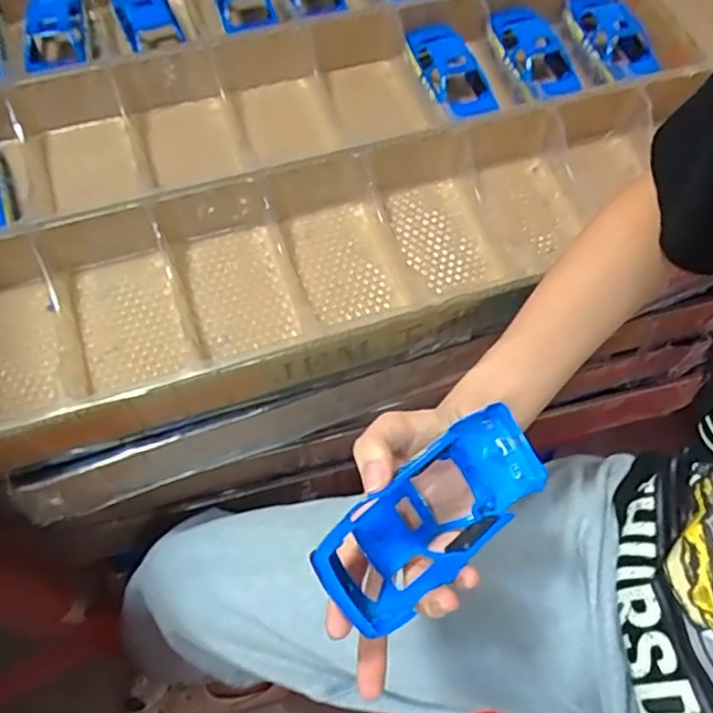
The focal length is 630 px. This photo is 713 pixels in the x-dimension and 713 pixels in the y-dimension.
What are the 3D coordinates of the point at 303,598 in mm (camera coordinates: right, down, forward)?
(-38, 176, 441)

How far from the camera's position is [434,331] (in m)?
0.450

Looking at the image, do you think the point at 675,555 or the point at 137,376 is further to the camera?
the point at 137,376

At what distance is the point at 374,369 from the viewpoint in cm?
45.8

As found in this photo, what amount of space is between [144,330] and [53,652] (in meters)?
0.556

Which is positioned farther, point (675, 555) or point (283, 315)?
point (283, 315)

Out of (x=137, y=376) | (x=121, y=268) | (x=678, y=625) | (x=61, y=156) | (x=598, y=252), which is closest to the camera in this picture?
(x=678, y=625)

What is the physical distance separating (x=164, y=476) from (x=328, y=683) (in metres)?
0.209

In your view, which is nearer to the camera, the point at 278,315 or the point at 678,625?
the point at 678,625

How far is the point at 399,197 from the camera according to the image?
0.530 metres

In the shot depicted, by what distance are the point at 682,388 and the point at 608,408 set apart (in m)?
0.083

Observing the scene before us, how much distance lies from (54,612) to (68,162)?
1.613 feet

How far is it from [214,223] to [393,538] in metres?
0.303

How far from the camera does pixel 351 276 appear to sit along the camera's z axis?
1.632 ft

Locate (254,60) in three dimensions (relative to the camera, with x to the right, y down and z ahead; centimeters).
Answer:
(-8.4, -24.7, 56.9)

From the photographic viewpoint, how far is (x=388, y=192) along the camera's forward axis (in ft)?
1.730

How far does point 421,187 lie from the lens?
1.755ft

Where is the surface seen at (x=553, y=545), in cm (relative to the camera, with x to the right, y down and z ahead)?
(14.1, 13.4, 42.3)

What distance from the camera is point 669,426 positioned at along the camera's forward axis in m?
0.651

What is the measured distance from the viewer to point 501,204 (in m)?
0.534

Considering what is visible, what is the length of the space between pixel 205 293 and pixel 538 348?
25.3 centimetres

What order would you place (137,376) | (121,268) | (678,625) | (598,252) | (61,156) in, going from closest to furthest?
(678,625)
(598,252)
(137,376)
(121,268)
(61,156)

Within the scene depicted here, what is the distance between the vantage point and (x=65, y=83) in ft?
1.753
